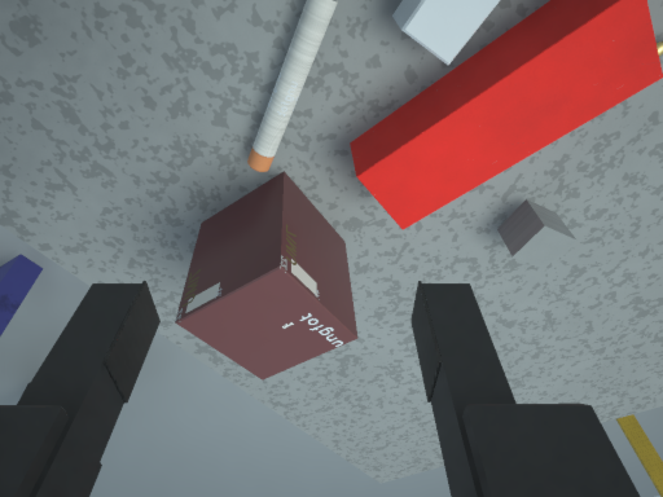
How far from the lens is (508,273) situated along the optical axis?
1.131ft

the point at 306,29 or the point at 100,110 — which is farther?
the point at 100,110

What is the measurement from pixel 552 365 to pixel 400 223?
11.89 inches

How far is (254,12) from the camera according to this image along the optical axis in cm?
20.8

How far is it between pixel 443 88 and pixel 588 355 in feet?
1.148

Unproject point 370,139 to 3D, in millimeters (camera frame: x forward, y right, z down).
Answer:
(243, 23, -63)

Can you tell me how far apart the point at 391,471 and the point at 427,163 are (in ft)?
1.736

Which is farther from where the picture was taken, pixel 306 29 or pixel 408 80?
pixel 408 80

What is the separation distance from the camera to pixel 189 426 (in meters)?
2.146

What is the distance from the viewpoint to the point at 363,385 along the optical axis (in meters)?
0.445

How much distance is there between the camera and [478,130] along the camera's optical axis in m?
0.215

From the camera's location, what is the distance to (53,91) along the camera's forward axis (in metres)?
0.226

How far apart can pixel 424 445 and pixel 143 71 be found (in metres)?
0.532

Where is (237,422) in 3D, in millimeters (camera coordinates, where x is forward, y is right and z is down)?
(2151, -476, 883)

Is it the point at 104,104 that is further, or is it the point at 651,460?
the point at 651,460

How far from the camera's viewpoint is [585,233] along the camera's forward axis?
32.0cm

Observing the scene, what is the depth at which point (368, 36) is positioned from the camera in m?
0.218
